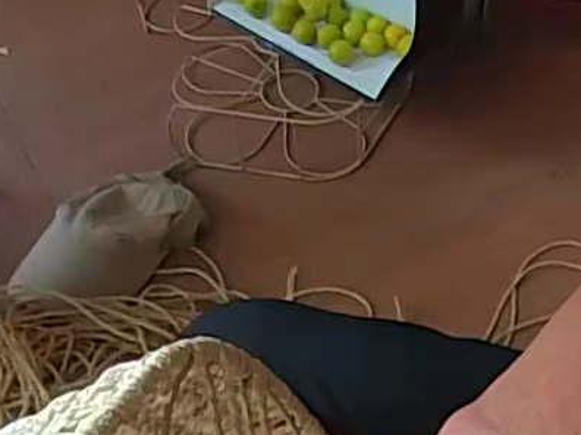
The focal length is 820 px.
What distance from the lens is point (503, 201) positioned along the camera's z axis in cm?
107.6

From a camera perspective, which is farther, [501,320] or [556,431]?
[501,320]

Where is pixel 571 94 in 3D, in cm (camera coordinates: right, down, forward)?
(41.1, -18.0, 117.9)

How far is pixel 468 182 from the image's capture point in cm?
107.7

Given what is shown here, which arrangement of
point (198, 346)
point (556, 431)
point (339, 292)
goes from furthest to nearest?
point (339, 292) > point (198, 346) > point (556, 431)

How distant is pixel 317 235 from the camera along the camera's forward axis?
108.4 cm

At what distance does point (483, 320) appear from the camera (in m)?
1.068

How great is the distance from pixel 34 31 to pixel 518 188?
30.31 inches

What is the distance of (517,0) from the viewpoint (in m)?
1.109

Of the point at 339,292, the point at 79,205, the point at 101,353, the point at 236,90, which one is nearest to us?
the point at 101,353

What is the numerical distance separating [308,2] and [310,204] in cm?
26.7

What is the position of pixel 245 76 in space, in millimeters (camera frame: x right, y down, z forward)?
(-64, -206, 1212)

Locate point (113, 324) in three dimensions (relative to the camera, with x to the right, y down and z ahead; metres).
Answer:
(-0.190, 0.116, 0.901)

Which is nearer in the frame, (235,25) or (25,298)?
(25,298)

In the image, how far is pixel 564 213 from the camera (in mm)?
1070

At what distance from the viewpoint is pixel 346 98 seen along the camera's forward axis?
1168mm

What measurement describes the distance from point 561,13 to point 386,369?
0.867 meters

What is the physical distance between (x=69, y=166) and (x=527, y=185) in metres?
0.713

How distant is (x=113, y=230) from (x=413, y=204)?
0.383m

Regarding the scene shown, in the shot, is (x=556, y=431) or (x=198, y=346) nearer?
(x=556, y=431)

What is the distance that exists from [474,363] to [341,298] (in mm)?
552

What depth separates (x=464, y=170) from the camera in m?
1.086

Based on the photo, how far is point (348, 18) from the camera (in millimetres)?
1075
